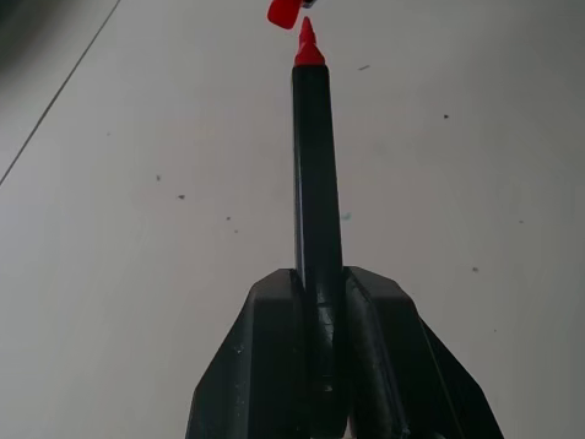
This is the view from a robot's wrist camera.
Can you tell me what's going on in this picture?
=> A dark gripper holds a black marker with a red tip over a pale, speckled surface, with a small red object near the top edge.
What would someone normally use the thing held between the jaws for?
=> It is normally used for writing or drawing.
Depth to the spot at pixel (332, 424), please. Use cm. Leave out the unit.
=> 8.1
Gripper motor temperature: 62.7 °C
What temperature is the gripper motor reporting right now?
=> 62.7 °C
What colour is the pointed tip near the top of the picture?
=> Red
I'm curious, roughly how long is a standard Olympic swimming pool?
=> 50 metres
